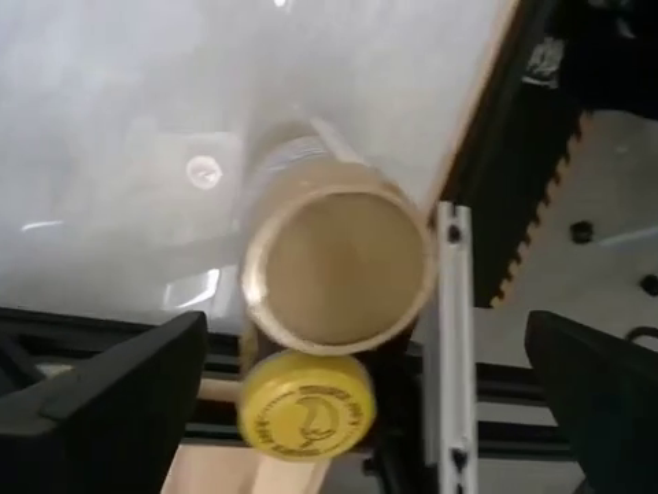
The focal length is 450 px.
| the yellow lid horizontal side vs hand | left |
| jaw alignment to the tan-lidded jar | left: 0.9 cm, up: 0.7 cm |
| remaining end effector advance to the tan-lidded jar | 2.3 cm |
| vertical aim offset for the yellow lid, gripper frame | down: 4.6 cm |
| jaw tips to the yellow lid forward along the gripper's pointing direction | 2.9 cm |
